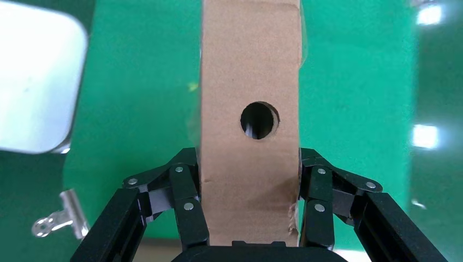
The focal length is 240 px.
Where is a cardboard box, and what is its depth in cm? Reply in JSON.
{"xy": [246, 188], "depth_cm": 11.6}
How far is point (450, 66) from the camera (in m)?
0.491
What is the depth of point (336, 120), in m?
0.452
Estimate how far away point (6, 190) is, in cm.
43.4
